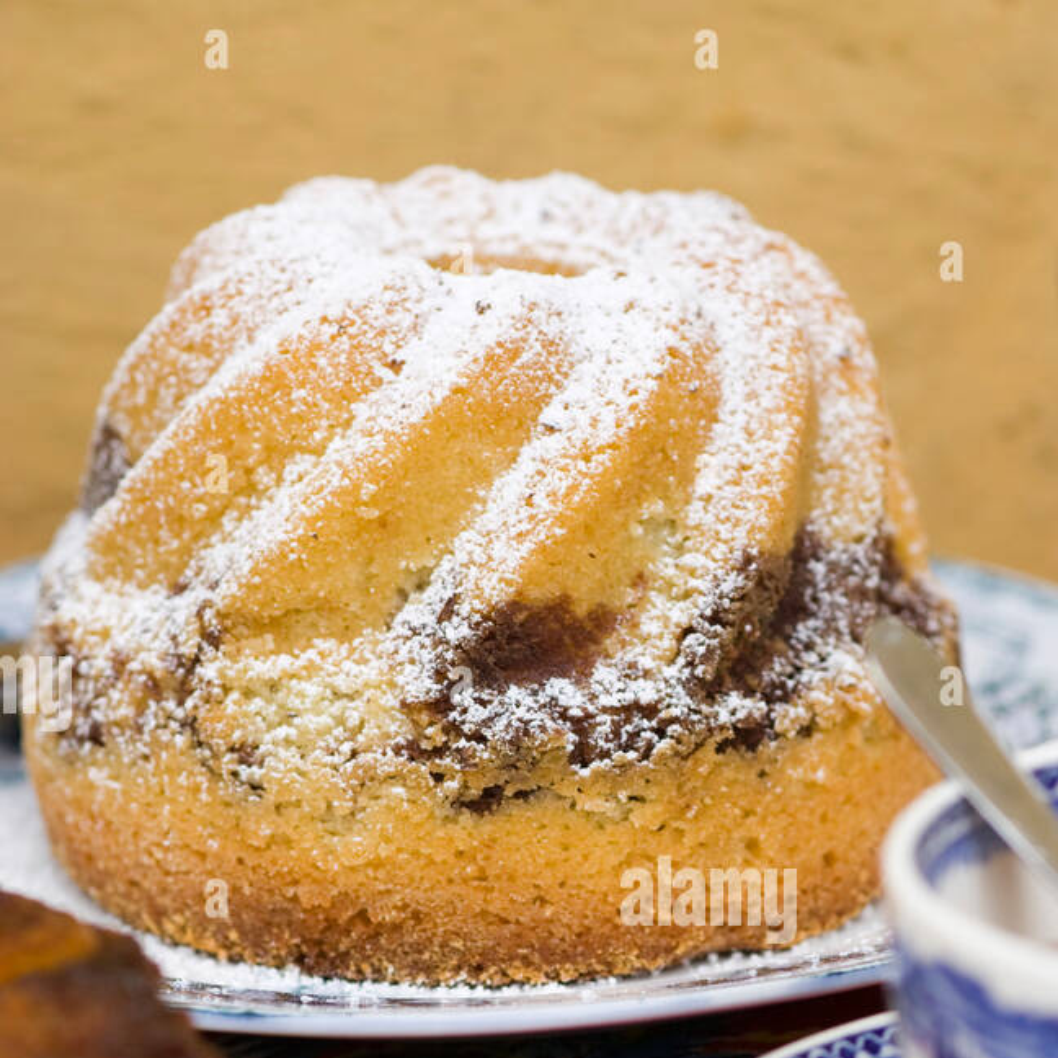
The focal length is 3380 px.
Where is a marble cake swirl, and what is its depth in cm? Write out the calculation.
Pixel: (479, 585)
Opposite edges: (30, 755), (887, 428)
Size in pixels = √((887 - 30)² + (755 - 428)²) = 917 px
Real size ≈ 20.0 cm
Depth = focal length · real size / size in pixels = 3380 · 20.0 / 917 = 73.7 cm
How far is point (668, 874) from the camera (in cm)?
73.3
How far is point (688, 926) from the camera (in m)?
0.731
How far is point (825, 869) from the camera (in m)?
0.758
